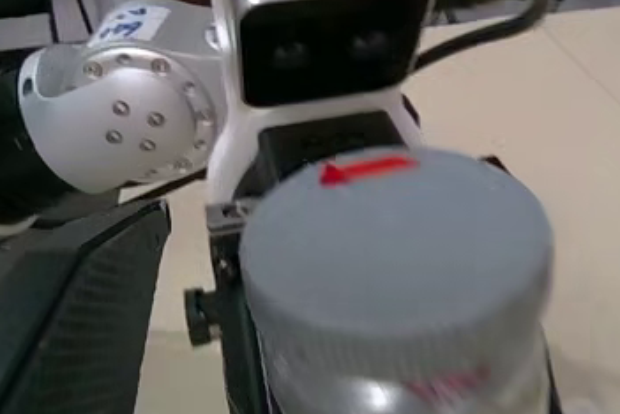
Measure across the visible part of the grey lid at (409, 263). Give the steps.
Physical span ≈ 4.3 cm
Edges: (242, 263), (550, 263)
Span in the image = 550 - 242 = 308 px
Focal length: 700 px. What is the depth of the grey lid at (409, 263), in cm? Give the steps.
Distance = focal length × physical span / span in the image = 700 × 4.3 / 308 = 9.8 cm
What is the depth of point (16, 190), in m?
0.26
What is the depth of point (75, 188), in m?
0.26
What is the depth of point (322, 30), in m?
0.15
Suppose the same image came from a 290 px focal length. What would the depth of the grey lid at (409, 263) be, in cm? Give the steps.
Distance = focal length × physical span / span in the image = 290 × 4.3 / 308 = 4.0 cm
